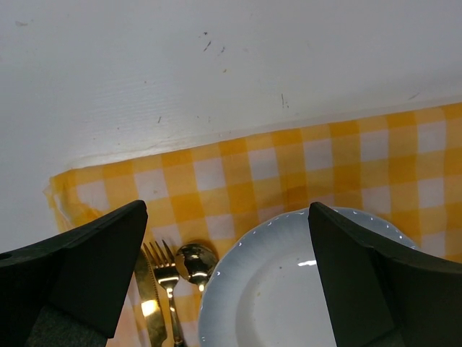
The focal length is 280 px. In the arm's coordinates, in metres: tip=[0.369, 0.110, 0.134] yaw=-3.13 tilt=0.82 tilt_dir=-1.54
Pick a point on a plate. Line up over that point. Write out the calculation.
Plate: at (263, 300)
Where the gripper would land: (234, 187)
Offset right in the picture ≈ 0.027 m
Offset up in the picture ≈ -0.107 m
Picture right, in the arm's axes = (cos(yaw), sin(yaw)) = (cos(-3.13), sin(-3.13)) = (-1.000, -0.012)
Picture up, in the arm's axes = (-sin(yaw), cos(yaw)) = (0.012, -1.000)
Move = offset right × picture right + offset up × picture up = 0.027 × (-1.000, -0.012) + (-0.107) × (0.012, -1.000) = (-0.028, 0.107) m
Goal = tip + move = (0.369, 0.110) + (-0.028, 0.107) = (0.341, 0.217) m
Distance to move = √((-0.028)² + 0.107²) = 0.111 m
Already lined up (within 0.02 m)? 0.111 ≥ 0.02, so no
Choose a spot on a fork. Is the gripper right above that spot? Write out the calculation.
Fork: at (166, 272)
Where the gripper would land: (234, 187)
Offset right in the picture ≈ -0.064 m
Offset up in the picture ≈ -0.081 m
Picture right, in the arm's axes = (cos(yaw), sin(yaw)) = (cos(-3.13), sin(-3.13)) = (-1.000, -0.012)
Picture up, in the arm's axes = (-sin(yaw), cos(yaw)) = (0.012, -1.000)
Move = offset right × picture right + offset up × picture up = -0.064 × (-1.000, -0.012) + (-0.081) × (0.012, -1.000) = (0.063, 0.082) m
Goal = tip + move = (0.369, 0.110) + (0.063, 0.082) = (0.432, 0.192) m
Distance to move = √(0.063² + 0.082²) = 0.103 m
Lined up (within 0.02 m)? 0.103 ≥ 0.02, so no
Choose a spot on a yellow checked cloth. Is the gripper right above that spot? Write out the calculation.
Yellow checked cloth: at (392, 166)
Where the gripper would land: (234, 187)
Offset right in the picture ≈ 0.141 m
Offset up in the picture ≈ 0.017 m
Picture right, in the arm's axes = (cos(yaw), sin(yaw)) = (cos(-3.13), sin(-3.13)) = (-1.000, -0.012)
Picture up, in the arm's axes = (-sin(yaw), cos(yaw)) = (0.012, -1.000)
Move = offset right × picture right + offset up × picture up = 0.141 × (-1.000, -0.012) + 0.017 × (0.012, -1.000) = (-0.141, -0.019) m
Goal = tip + move = (0.369, 0.110) + (-0.141, -0.019) = (0.228, 0.091) m
Distance to move = √((-0.141)² + (-0.019)²) = 0.142 m
Lined up (within 0.02 m)? 0.142 ≥ 0.02, so no
